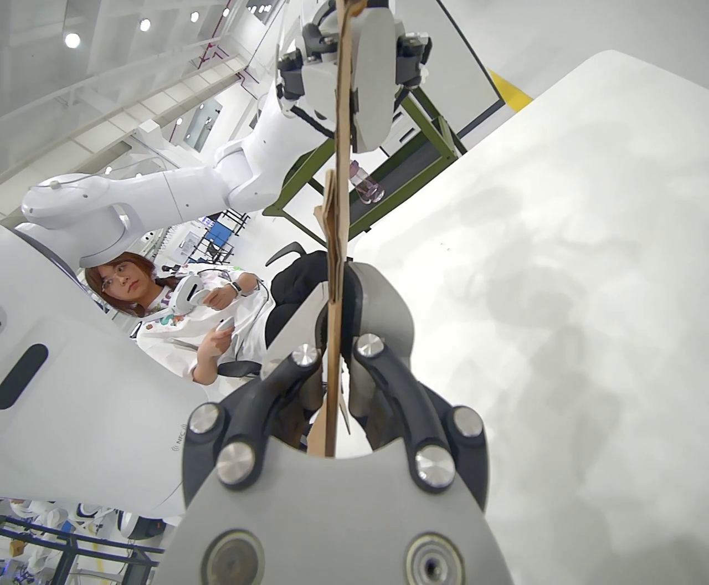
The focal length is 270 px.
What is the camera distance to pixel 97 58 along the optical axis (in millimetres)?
3708

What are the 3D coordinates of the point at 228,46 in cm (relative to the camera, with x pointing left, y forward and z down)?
(257.1, 533.6, -487.4)

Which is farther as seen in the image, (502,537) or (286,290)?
(286,290)

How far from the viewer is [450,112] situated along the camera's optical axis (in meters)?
1.29

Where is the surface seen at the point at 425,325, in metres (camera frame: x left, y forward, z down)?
(-0.113, 0.395, 0.074)

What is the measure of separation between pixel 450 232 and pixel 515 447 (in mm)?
314

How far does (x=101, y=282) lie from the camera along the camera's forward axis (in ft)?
2.71

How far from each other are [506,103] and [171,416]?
1.65m

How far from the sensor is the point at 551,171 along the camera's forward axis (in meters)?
0.34

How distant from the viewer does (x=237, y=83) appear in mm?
5271

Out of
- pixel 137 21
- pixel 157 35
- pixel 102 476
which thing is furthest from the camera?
pixel 157 35

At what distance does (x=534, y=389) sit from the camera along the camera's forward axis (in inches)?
9.82

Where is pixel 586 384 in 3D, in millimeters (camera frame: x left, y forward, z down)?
(-212, 219, 97)

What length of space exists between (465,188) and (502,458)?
404 millimetres

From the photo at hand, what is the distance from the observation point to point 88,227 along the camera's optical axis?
381 millimetres

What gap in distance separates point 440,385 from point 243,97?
6.60 m

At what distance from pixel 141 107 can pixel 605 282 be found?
694.6 centimetres

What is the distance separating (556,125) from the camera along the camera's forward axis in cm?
36.6

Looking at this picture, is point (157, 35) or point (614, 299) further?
point (157, 35)

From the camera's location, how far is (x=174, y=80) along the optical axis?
17.163 ft

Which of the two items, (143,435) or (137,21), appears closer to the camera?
(143,435)

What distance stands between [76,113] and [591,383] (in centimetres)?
662.2

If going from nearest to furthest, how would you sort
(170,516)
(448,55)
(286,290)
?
(170,516) < (286,290) < (448,55)
